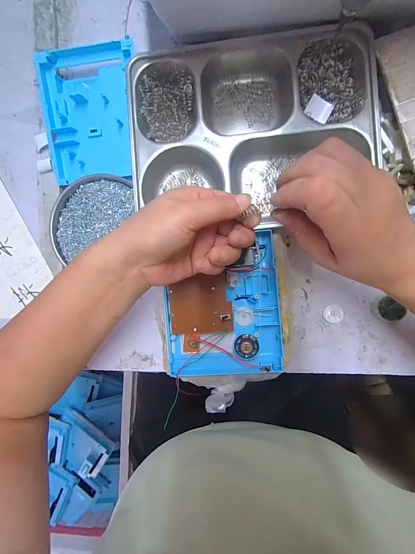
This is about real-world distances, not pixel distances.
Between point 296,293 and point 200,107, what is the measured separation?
0.256 meters

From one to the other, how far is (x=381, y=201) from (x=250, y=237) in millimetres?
91

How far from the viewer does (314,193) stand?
0.147m

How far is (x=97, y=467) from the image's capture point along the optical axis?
0.652 m

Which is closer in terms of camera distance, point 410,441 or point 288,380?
point 288,380

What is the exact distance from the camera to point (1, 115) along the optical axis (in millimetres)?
343

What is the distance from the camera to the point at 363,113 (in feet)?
0.913

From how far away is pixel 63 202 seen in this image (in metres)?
0.329

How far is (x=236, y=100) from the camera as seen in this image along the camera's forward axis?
319 millimetres

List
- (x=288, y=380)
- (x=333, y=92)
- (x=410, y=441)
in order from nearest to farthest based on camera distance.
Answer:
1. (x=333, y=92)
2. (x=288, y=380)
3. (x=410, y=441)

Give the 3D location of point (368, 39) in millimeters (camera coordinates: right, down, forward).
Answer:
(177, -261, 272)

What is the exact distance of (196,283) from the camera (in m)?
0.293

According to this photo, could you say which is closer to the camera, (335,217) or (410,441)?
(335,217)

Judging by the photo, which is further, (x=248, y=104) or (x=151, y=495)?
(x=248, y=104)

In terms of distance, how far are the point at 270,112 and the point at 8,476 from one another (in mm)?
456

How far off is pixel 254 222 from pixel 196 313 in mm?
137

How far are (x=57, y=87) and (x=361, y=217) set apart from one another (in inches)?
15.84

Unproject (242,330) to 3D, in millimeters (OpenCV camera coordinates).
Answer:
(42, 65, 299)

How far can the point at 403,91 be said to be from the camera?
0.266 meters

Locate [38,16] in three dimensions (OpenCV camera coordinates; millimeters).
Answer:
(-230, -354, 337)

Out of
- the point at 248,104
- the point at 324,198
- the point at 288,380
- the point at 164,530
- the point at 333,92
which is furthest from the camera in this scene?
the point at 288,380

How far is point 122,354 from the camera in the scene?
0.346 meters

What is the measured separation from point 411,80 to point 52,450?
0.941 meters
